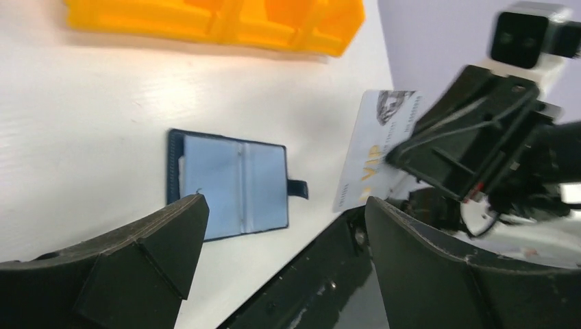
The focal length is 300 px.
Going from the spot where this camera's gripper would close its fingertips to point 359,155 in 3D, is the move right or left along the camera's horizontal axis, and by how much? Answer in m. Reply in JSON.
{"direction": "right", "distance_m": 0.045}

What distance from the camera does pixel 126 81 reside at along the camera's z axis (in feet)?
0.774

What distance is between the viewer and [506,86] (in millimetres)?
221

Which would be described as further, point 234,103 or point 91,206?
point 234,103

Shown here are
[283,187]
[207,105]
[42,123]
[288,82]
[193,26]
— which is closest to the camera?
[42,123]

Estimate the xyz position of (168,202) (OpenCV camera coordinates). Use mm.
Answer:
(-109, 30, 255)

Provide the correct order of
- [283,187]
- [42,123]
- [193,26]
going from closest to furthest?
1. [42,123]
2. [193,26]
3. [283,187]

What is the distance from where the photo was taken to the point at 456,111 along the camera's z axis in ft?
0.757

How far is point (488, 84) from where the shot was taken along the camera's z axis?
9.32 inches

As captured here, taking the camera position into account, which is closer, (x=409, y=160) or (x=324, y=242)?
(x=409, y=160)

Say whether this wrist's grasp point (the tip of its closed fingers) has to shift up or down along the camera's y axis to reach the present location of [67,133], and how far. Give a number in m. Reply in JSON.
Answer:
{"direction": "up", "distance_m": 0.040}

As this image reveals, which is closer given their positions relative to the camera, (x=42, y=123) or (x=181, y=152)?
(x=42, y=123)

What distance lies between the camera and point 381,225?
12.0cm

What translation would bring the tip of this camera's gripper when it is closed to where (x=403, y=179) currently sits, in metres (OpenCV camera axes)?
(0.088, -0.007, 0.079)

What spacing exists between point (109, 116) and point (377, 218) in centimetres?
21.1

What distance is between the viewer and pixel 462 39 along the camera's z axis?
64.4cm

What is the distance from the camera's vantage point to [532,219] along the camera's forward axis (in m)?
0.315

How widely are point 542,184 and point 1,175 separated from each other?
0.425 metres

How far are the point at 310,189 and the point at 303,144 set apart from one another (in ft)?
0.211

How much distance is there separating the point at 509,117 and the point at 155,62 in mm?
289

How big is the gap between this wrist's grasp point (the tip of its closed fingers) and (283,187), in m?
0.214

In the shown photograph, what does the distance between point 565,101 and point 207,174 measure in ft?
2.293

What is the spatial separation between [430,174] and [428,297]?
160 mm

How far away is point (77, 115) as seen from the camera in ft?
0.683

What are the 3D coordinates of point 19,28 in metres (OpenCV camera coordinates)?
(-0.175, -0.089, 0.188)

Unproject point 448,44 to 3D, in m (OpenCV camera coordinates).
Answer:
(0.345, -0.278, 0.661)

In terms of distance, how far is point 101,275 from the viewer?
0.070 meters
